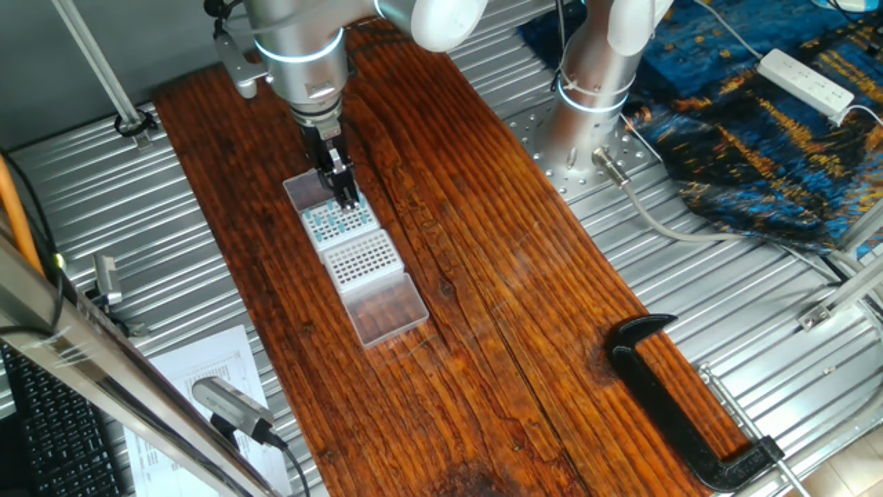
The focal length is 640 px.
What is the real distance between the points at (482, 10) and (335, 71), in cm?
18.8
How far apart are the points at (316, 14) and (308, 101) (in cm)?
12.3
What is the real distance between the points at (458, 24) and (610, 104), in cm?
50.8
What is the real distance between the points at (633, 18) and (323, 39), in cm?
47.7
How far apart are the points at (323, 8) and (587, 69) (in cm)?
52.0
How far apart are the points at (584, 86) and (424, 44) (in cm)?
47.6
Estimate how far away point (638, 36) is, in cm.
97.1
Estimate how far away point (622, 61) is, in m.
1.01
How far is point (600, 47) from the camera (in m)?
0.99
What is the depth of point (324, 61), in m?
0.73
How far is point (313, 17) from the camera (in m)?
0.67
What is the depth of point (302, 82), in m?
0.74
